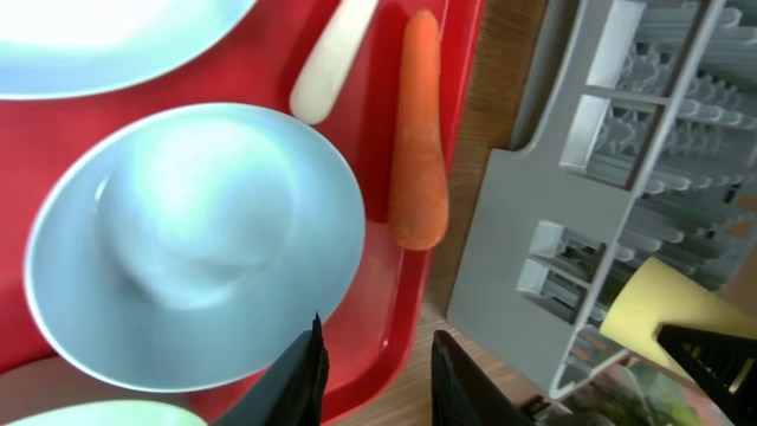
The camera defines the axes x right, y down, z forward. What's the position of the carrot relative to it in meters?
(0.023, -0.010, 0.218)
